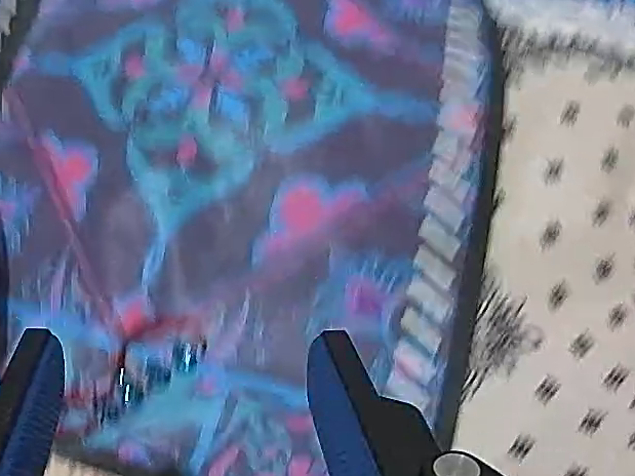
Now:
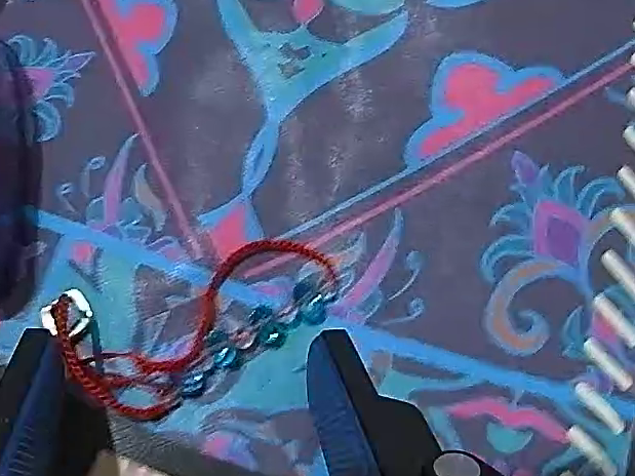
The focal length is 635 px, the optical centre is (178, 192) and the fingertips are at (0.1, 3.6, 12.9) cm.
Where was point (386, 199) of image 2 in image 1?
[239, 286]
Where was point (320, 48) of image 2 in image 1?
[194, 185]
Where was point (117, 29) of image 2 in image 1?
[58, 169]
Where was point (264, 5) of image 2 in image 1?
[157, 155]
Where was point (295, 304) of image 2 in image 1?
[175, 358]
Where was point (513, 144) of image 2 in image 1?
[330, 242]
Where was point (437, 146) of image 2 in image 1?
[275, 247]
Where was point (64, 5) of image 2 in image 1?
[20, 153]
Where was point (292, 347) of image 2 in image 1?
[175, 386]
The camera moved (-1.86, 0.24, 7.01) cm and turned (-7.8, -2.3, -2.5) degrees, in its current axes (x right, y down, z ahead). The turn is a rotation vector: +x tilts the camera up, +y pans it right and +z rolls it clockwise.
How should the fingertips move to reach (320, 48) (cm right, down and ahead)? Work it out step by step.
Same point in image 1: (194, 185)
Lens distortion: small
Corrected for the turn = (194, 185) rotated by (7.8, 2.3, 2.5) degrees = (222, 99)
Disparity in x = 222 - 320 = -98 px
Pixels from centre = 222 - 178 = 44 px
Depth = (focal length * move right - pixels from centre * move ahead) / disparity = (635 * (-1.86) - 44 * 7.01) / (-98) = (-1181.1 - 308.44) / (-98) = -1489.54 / (-98) = 15.2 cm
Right of the camera ≈ 3.5 cm
Down from the camera ≈ -3.6 cm
From the fingertips = (right, down, depth) - fingertips = (3.5, -3.6, 15.2) - (0.1, 3.6, 12.9) = (3.4, -7.2, 2.3) cm
Is that point where the fingertips would close? no
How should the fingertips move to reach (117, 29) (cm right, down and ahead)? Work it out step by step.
Same point in image 1: (58, 169)
Lens distortion: too large to triangulate
Estimated depth ≈ 16.7 cm
Right of the camera = (x - centre x) * depth / focal length = (117 - 178) * 16.7 / 635 = -1.6 cm
Down from the camera = (y - centre y) * depth / focal length = (29 - 192) * 16.7 / 635 = -4.3 cm
From the fingertips = (right, down, depth) - fingertips = (-1.6, -4.3, 16.7) - (0.1, 3.6, 12.9) = (-1.7, -7.9, 3.8) cm
Is that point where the fingertips would close? no
